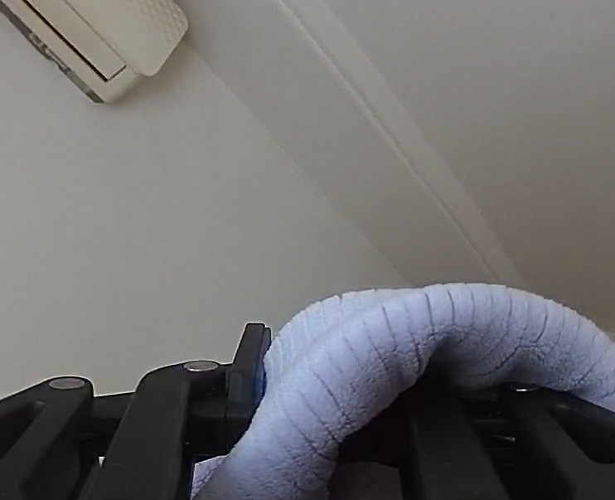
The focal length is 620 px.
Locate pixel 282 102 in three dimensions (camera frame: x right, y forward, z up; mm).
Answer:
(-75, 1815, 440)

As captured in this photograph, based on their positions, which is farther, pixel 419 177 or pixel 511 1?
pixel 419 177

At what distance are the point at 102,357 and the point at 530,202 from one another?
139.8 cm

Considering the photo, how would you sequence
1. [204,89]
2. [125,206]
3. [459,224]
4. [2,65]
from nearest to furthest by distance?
[2,65] → [125,206] → [204,89] → [459,224]

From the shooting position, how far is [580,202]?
6.072 feet

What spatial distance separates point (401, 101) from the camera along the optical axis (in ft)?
5.88

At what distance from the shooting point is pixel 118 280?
1462mm

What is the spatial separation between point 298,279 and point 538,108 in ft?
2.98

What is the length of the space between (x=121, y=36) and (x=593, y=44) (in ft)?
3.84

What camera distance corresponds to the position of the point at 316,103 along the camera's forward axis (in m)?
1.77

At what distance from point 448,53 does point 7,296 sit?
125.8 cm

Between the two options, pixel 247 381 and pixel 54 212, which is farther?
pixel 54 212

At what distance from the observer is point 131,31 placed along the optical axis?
1407 millimetres

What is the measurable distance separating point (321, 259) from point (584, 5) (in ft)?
3.83

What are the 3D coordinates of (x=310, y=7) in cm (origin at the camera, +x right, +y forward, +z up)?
(0.9, 156.6, 64.4)

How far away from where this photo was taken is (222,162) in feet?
5.80

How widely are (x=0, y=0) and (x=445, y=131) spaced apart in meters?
1.31

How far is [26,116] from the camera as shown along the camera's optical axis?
129.0 centimetres

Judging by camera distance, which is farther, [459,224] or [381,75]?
[459,224]

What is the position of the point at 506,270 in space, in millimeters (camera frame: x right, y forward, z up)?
(758, 2277, -87)

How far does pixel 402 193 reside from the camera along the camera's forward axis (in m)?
2.00

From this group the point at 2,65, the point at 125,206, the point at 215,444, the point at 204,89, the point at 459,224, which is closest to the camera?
the point at 215,444

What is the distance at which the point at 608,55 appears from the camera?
4.502 feet
